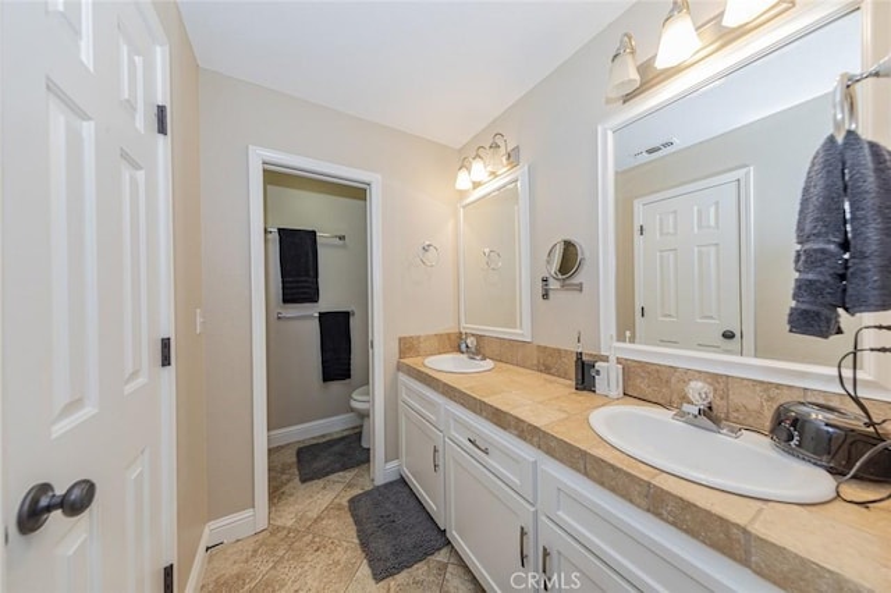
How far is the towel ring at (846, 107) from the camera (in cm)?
70.0
